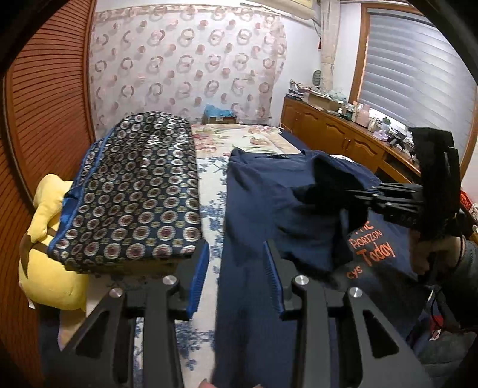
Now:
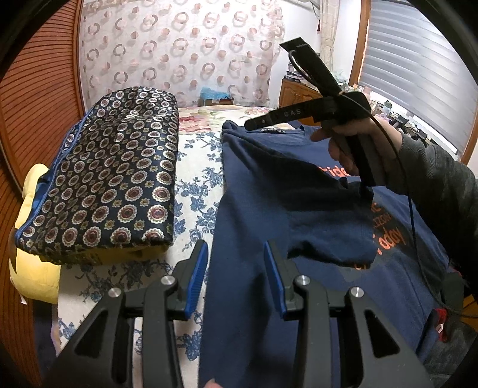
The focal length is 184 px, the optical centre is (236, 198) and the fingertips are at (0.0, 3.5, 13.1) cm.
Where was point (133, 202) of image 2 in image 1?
[170, 223]
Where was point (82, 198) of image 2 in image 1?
[118, 217]
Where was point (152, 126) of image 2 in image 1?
[174, 154]
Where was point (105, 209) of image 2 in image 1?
[145, 229]
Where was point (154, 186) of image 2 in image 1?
[186, 211]
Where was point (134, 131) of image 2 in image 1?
[159, 158]
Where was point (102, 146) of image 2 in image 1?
[128, 169]
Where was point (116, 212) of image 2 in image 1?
[155, 232]
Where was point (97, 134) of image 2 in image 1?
[122, 156]
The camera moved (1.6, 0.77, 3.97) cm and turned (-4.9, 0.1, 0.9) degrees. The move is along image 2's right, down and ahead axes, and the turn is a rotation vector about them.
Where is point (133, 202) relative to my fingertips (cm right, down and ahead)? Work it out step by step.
Same point in image 1: (170, 223)
Lens distortion: too large to triangulate
Depth by eye: about 12.2 cm
Right of the camera: about -7.7 cm
Down from the camera: about 0.3 cm
From the fingertips = (right, down, depth) - fingertips = (-7.7, 0.3, 12.2) - (0.0, 3.5, 13.1) = (-7.7, -3.2, -0.9) cm
Between the fingers? no
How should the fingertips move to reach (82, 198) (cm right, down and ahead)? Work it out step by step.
Same point in image 1: (118, 217)
Lens distortion: too large to triangulate
Depth by eye: about 12.1 cm
Right of the camera: about -13.7 cm
Down from the camera: about -0.1 cm
From the fingertips = (right, down, depth) - fingertips = (-13.7, -0.1, 12.1) - (0.0, 3.5, 13.1) = (-13.7, -3.6, -1.0) cm
Between the fingers? no
